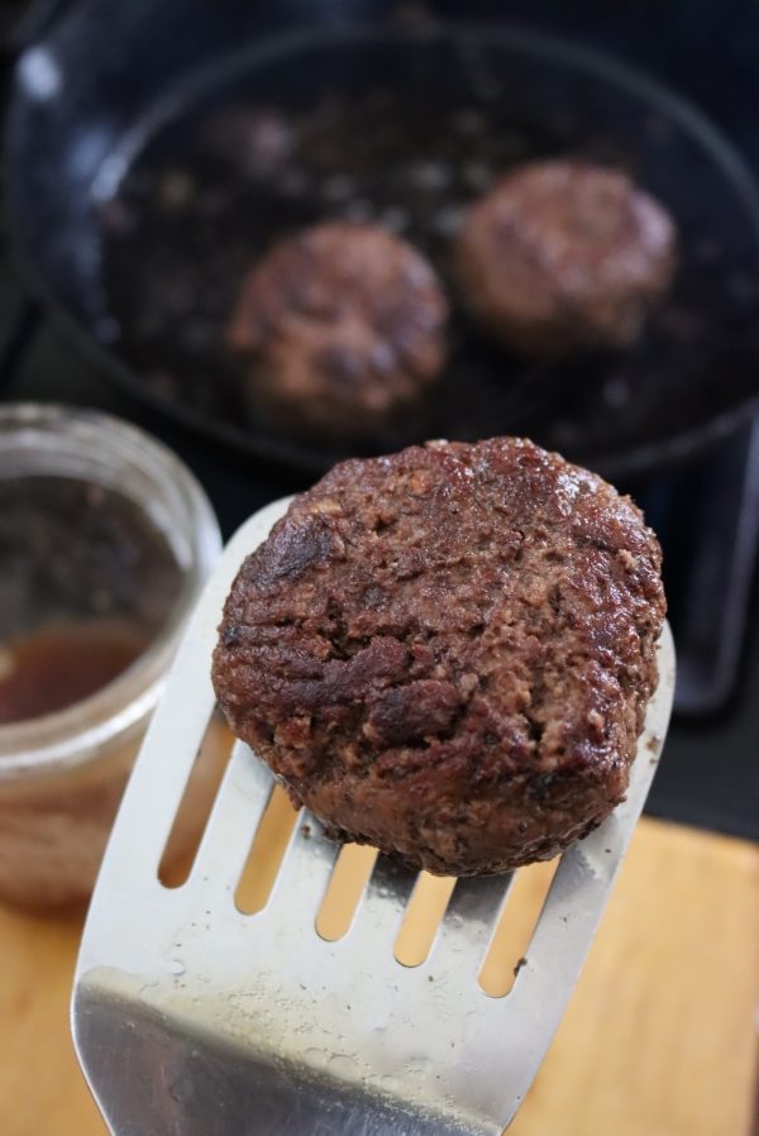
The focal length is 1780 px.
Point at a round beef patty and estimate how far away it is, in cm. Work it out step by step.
Location: (448, 650)
Endpoints: (232, 726), (660, 582)
Apparent size = sqrt((660 - 232)**2 + (726 - 582)**2) = 452 px
Physical size ~ 7.8 cm
Depth = focal length * physical size / apparent size = 1780 * 7.8 / 452 = 30.7 cm
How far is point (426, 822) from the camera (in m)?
0.300
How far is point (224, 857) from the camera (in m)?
0.327
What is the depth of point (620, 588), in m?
0.307
